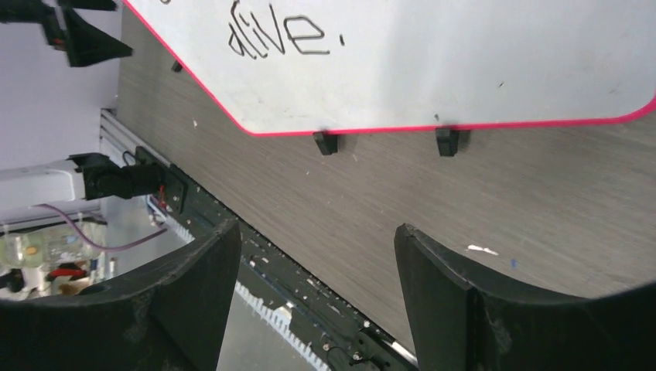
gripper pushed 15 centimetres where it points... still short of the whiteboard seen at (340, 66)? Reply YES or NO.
YES
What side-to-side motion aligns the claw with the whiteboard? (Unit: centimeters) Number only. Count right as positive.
+1.8
